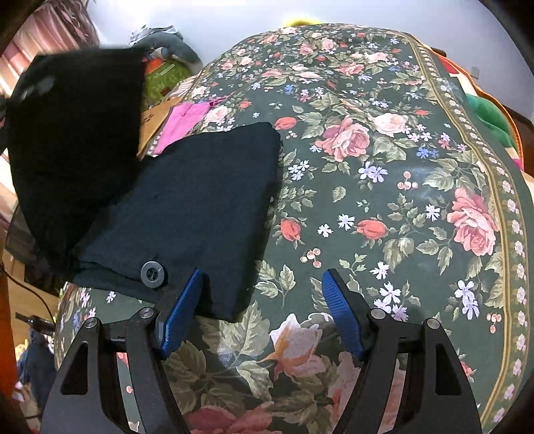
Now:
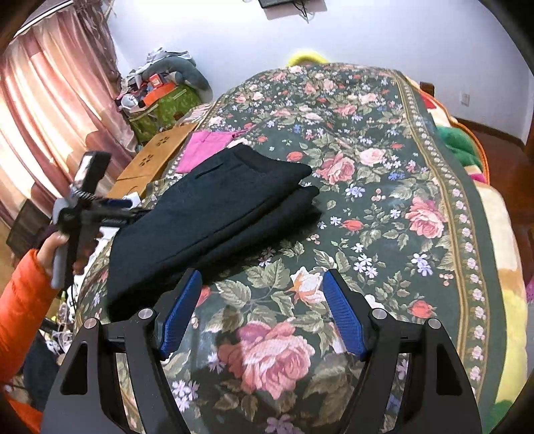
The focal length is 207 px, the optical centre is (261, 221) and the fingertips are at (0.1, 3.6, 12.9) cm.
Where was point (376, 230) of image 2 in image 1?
[407, 239]
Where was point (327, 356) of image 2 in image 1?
out of view
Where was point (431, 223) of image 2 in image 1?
[480, 231]
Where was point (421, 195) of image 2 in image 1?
[466, 186]
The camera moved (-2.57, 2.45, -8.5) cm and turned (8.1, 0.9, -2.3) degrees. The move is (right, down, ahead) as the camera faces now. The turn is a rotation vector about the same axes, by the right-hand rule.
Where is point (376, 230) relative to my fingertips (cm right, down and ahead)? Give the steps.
Match in image 1: (407, 239)
Lens distortion: significant, but it mostly cancels in the depth
With the camera's turn undone = (407, 239) rotated by (-8.1, -0.9, 2.3) degrees = (404, 275)
Parallax in y = 275 − 230 = 45 px
Pixels from centre = 275 − 221 = 54 px
Depth = (focal length × move down − pixels from centre × move ahead) / parallax = (207 × 2.45 − 54 × (-8.5)) / 45 = (507.15 − (-459)) / 45 = 966.15 / 45 = 21.5 cm
Right of the camera ≈ 13.4 cm
Down from the camera ≈ 1.0 cm
Offset = (right, down, depth) − fingertips = (13.4, 1.0, 21.5) − (0.1, 3.6, 12.9) = (13.3, -2.6, 8.6) cm
Between the fingers? no
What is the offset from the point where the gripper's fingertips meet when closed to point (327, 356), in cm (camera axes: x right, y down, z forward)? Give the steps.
Match in image 1: out of view, so can't triangulate
Estimated depth ≈ 11.5 cm
Right of the camera ≈ 4.6 cm
Down from the camera ≈ 9.3 cm
Offset = (right, down, depth) − fingertips = (4.6, 9.3, 11.5) − (0.1, 3.6, 12.9) = (4.5, 5.7, -1.4) cm
Between the fingers? no
